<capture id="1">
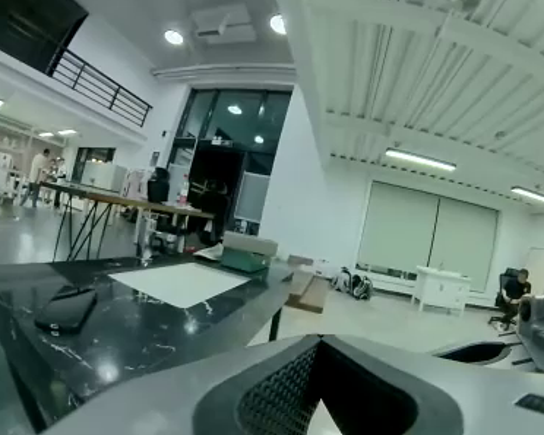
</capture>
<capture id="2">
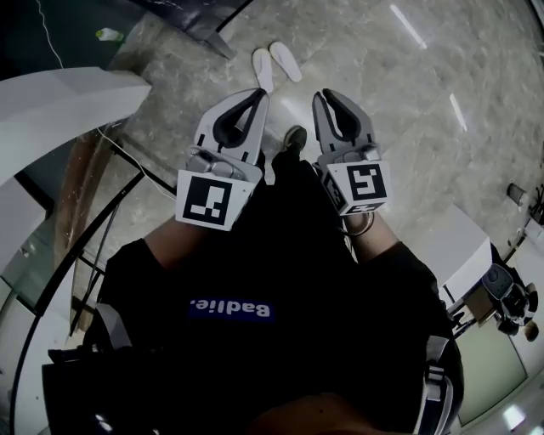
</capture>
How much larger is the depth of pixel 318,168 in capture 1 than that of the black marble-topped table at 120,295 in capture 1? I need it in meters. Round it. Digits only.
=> 4.7
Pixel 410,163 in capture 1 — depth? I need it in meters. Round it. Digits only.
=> 4.3
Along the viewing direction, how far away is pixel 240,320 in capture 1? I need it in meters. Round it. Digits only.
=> 0.5
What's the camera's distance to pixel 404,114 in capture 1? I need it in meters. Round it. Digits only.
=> 2.6
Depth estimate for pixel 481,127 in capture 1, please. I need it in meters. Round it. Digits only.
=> 2.1
